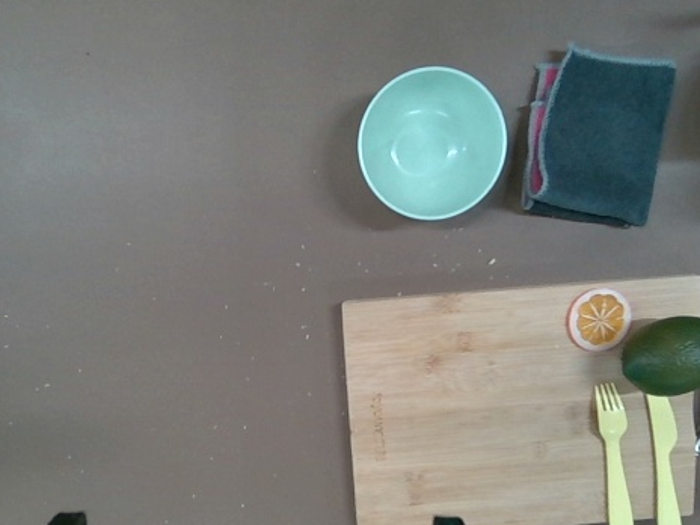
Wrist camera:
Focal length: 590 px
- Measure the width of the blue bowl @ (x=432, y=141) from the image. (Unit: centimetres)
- My estimate is 11.9 cm.
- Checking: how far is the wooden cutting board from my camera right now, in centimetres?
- Looks like 54.9 cm.
